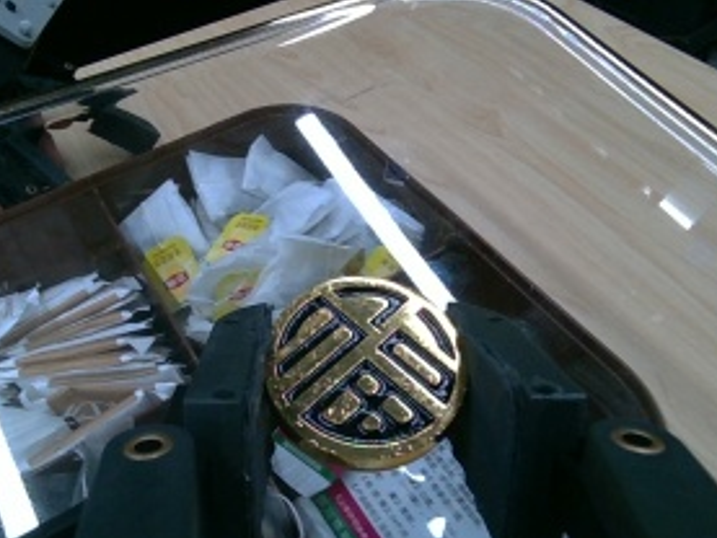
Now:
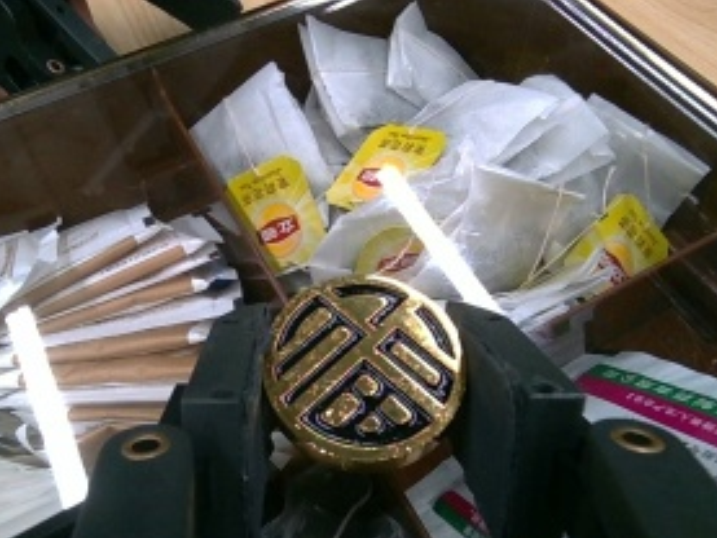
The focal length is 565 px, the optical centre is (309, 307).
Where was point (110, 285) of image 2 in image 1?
[72, 319]
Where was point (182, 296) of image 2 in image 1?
[116, 323]
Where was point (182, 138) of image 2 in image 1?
[114, 230]
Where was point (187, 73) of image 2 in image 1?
[117, 189]
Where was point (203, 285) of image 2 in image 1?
[128, 316]
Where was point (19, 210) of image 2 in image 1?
[13, 280]
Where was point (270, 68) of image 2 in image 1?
[169, 183]
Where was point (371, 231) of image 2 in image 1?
[220, 276]
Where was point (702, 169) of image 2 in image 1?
[420, 228]
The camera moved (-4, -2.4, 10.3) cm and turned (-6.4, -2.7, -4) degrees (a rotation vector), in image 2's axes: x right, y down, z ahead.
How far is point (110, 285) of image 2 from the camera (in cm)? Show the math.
In image 1: (72, 319)
Lens distortion: small
Corrected for the turn = (72, 319) rotated by (6.4, 2.7, 4) degrees = (103, 241)
Shift in y = 241 - 285 = -44 px
Pixels from centre = 241 - 307 = -66 px
Depth = (focal length * move down - pixels from centre * move ahead) / shift = (565 * (-2.4) - (-66) * 10.3) / (-44) = (-1356 - (-679.8)) / (-44) = -676.2 / (-44) = 15.4 cm
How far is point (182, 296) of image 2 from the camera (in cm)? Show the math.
In image 1: (116, 323)
Lens distortion: small
Corrected for the turn = (116, 323) rotated by (6.4, 2.7, 4) degrees = (146, 248)
Shift in y = 248 - 296 = -48 px
Pixels from centre = 248 - 307 = -59 px
Depth = (focal length * move down - pixels from centre * move ahead) / shift = (565 * (-2.4) - (-59) * 10.3) / (-48) = (-1356 - (-607.7)) / (-48) = -748.3 / (-48) = 15.6 cm
